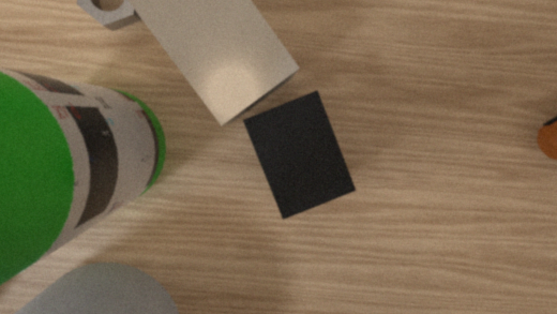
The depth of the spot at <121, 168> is 0.15 metres.
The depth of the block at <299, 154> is 0.18 metres.
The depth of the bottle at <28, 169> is 0.09 metres.
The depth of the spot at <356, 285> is 0.23 metres.
